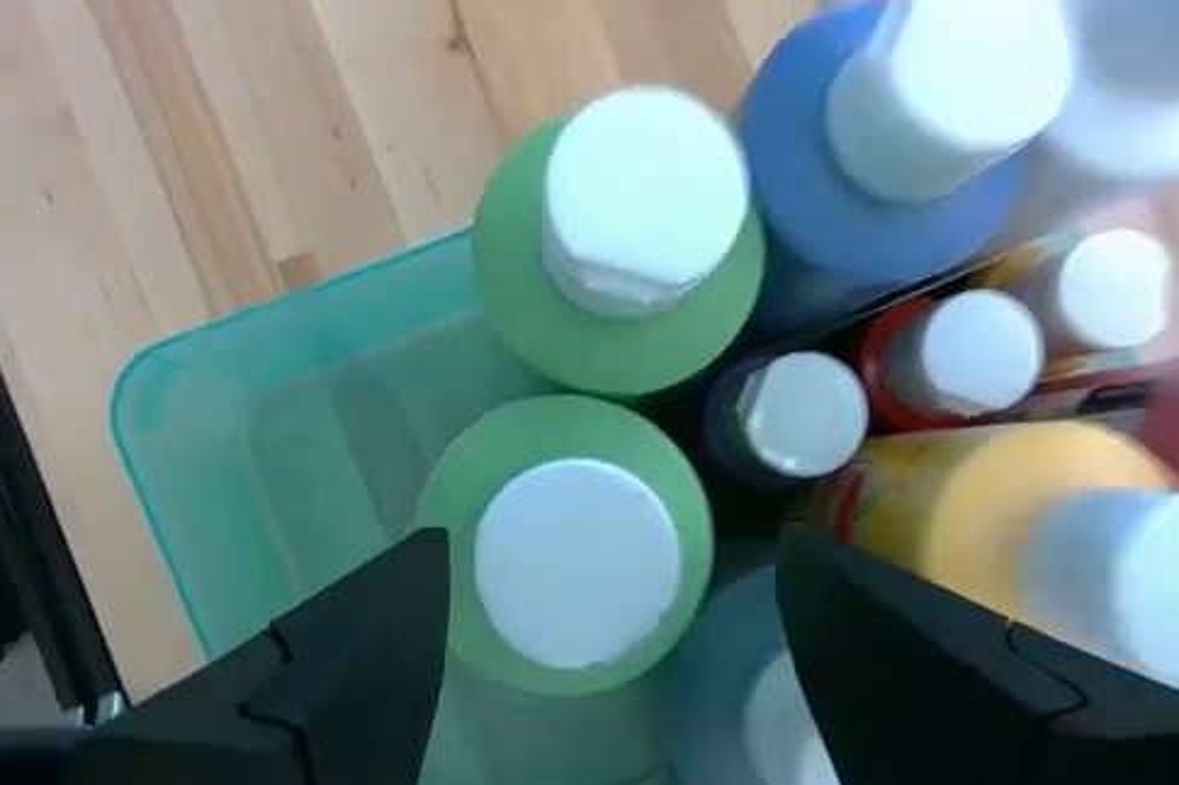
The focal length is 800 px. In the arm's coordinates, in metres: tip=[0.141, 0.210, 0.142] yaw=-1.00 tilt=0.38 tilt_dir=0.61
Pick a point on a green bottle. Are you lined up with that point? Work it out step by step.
Green bottle: at (567, 548)
Going straight down, the gripper lands at: (632, 565)
Gap right in the image ≈ -0.009 m
Gap up in the image ≈ 0.002 m
Image right, in the arm's axes = (cos(yaw), sin(yaw)) = (cos(-1.00), sin(-1.00)) = (0.540, -0.841)
Image up, in the arm's axes = (-sin(yaw), cos(yaw)) = (0.841, 0.540)
Move = gap right × image right + gap up × image up = -0.009 × (0.540, -0.841) + 0.002 × (0.841, 0.540) = (-0.003, 0.009) m
Goal = tip + move = (0.141, 0.210) + (-0.003, 0.009) = (0.138, 0.219) m
Length of the move = √((-0.003)² + 0.009²) = 0.009 m
Lined up (within 0.02 m)? 0.009 < 0.02, so yes
